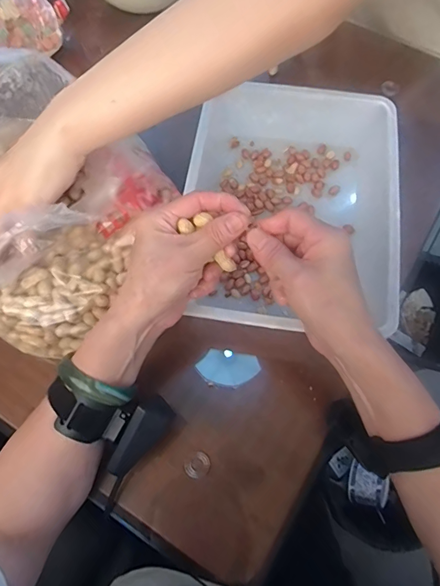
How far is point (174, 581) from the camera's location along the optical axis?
1.424 ft

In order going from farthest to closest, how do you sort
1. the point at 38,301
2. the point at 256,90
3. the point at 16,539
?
the point at 256,90
the point at 38,301
the point at 16,539

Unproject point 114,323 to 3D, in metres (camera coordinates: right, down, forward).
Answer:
(-0.081, 0.023, 0.311)

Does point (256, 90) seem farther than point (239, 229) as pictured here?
Yes

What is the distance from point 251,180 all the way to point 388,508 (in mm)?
759

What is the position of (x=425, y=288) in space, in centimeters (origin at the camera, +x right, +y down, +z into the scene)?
(49.1, -1.1, 96.6)

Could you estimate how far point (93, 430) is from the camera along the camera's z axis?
13.05 inches

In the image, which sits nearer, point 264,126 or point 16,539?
point 16,539

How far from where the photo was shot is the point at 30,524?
31.9cm

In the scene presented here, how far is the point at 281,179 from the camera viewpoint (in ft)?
1.585

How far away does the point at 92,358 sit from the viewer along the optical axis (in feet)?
1.043

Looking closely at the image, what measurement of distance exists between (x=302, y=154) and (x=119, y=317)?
318 millimetres

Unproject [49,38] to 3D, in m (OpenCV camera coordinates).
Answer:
(-0.227, -0.340, 0.539)

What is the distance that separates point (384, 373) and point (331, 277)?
0.251 ft

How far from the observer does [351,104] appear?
1.525ft

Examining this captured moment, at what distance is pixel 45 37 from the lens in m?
0.534

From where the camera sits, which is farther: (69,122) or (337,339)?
(69,122)

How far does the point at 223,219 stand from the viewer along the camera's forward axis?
30.9 centimetres

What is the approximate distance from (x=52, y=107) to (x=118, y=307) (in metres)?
0.185

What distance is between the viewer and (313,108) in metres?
0.477

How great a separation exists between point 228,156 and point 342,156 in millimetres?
141

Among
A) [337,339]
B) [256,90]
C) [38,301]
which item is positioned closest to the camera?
[337,339]

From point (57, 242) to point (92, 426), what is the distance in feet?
0.612
